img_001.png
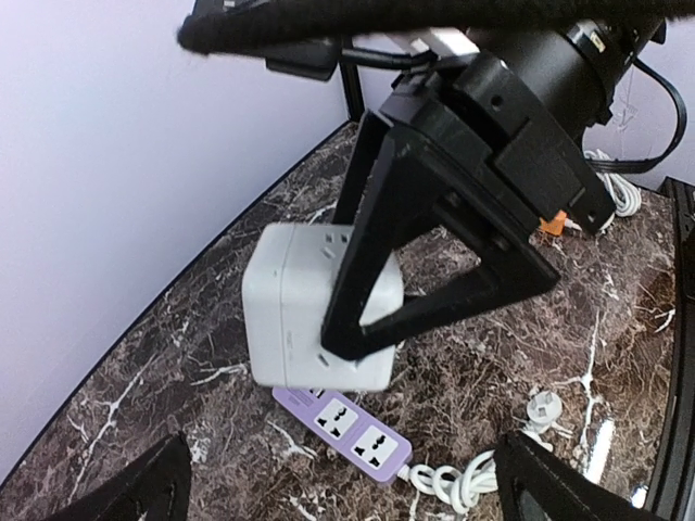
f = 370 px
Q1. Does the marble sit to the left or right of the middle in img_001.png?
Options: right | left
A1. right

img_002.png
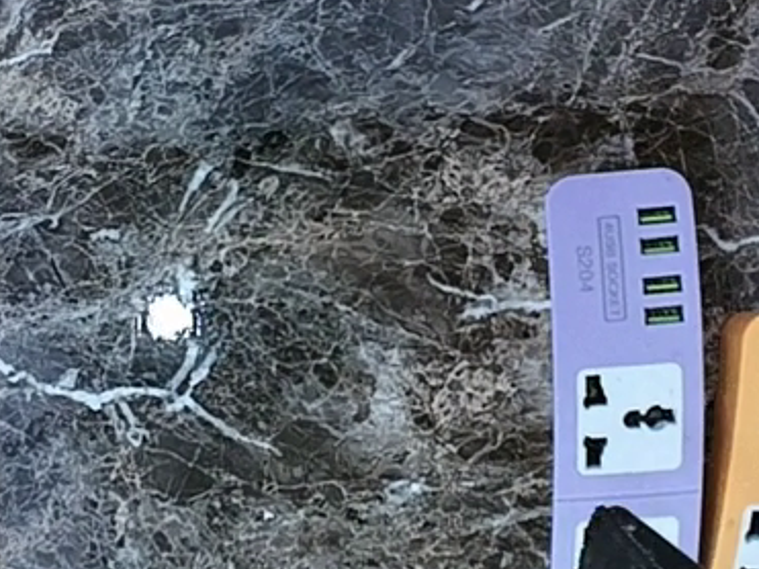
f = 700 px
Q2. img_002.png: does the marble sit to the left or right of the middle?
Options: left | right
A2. left

